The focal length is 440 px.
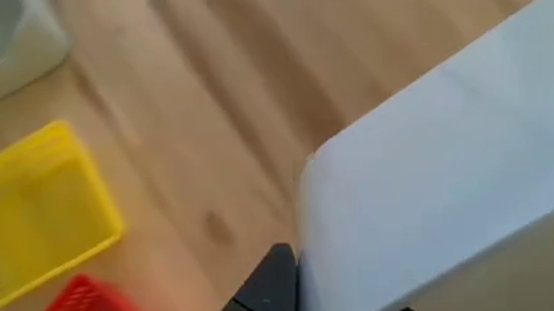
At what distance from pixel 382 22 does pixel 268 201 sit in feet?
0.655

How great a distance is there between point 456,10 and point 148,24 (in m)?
0.293

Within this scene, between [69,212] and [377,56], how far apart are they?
32.5cm

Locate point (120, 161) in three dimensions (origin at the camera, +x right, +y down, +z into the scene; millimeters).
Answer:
(-150, 6, 408)

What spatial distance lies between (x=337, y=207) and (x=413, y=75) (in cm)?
34.2

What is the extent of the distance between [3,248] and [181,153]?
19.4cm

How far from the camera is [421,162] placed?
0.096 meters

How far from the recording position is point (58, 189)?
1.322ft

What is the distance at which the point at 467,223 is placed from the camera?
0.076 m

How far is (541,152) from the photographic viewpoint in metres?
0.080

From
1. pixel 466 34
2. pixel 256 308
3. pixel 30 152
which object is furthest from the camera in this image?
pixel 466 34

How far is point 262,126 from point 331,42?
10.4 cm

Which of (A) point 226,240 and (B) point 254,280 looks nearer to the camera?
(B) point 254,280

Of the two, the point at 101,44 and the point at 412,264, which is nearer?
the point at 412,264

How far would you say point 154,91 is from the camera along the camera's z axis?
1.372 ft

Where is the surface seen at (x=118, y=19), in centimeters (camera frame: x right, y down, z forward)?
(-15.7, -13.4, 43.2)

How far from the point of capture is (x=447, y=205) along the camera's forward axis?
82 millimetres

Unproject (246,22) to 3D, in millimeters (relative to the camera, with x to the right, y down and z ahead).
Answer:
(-31, -127, 427)

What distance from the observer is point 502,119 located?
92 millimetres

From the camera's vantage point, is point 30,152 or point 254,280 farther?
point 30,152

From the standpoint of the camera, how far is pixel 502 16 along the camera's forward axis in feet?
1.371

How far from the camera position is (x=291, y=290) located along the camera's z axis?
78 millimetres

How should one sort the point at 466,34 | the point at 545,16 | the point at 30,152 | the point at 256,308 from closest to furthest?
1. the point at 256,308
2. the point at 545,16
3. the point at 30,152
4. the point at 466,34
